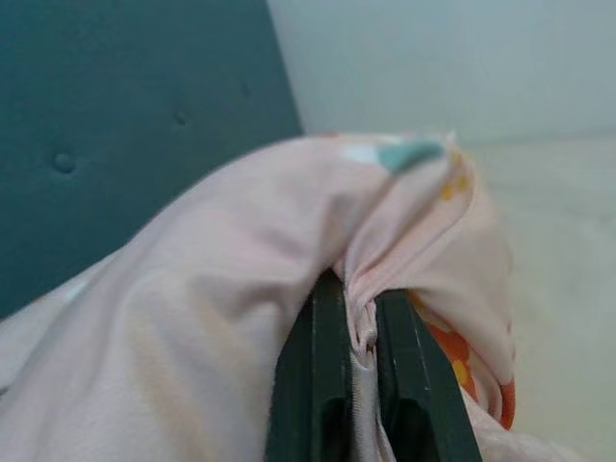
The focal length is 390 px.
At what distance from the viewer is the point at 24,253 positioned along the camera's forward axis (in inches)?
16.14

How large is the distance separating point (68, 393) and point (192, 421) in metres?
0.03

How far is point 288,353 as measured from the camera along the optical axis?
0.07 metres

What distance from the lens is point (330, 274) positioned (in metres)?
0.10

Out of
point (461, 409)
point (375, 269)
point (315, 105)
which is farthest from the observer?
point (315, 105)

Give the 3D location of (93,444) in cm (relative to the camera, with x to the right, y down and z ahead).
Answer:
(-3.6, 3.6, 6.4)

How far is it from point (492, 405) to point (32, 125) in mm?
509

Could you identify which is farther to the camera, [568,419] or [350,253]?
[568,419]

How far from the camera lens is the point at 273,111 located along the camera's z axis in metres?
0.92

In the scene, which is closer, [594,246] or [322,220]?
[322,220]

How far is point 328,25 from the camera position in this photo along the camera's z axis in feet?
2.87

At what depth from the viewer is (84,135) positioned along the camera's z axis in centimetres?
48.7

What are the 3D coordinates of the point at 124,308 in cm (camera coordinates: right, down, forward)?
(-3.8, 1.7, 8.0)

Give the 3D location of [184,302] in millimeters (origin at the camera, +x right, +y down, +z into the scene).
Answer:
(-25, 16, 80)

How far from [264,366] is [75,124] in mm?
509

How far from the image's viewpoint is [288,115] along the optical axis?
98.4cm

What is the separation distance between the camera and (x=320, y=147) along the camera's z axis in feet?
0.41

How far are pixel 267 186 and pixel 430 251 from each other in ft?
0.16

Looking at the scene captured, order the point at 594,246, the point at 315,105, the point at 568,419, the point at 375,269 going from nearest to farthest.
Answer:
1. the point at 375,269
2. the point at 568,419
3. the point at 594,246
4. the point at 315,105

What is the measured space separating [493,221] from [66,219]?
0.47 metres

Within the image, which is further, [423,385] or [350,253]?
[350,253]

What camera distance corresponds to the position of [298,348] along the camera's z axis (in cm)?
7.6

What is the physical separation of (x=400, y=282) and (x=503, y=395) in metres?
0.07
